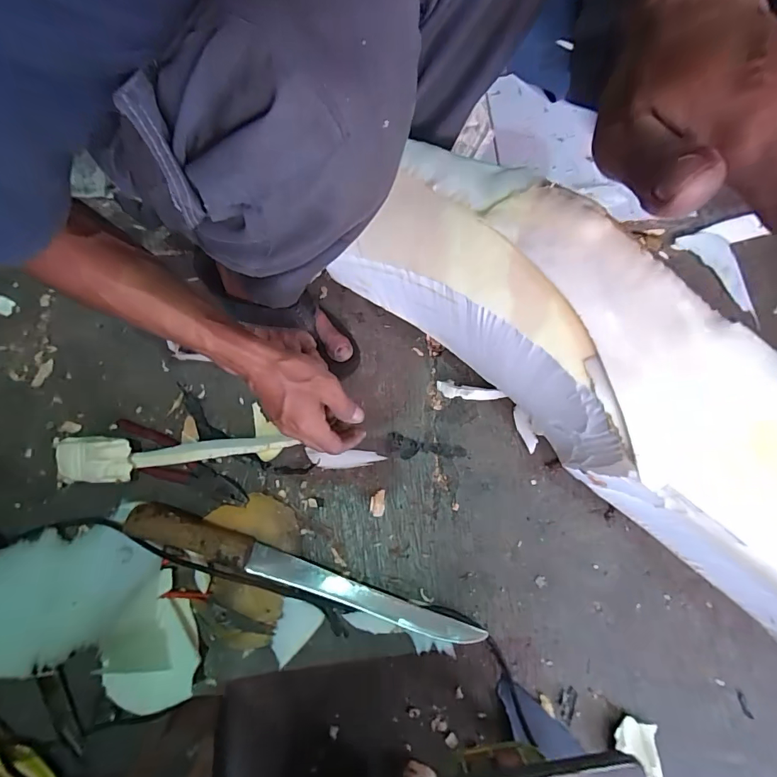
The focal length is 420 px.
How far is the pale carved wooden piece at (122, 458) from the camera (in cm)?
52.4
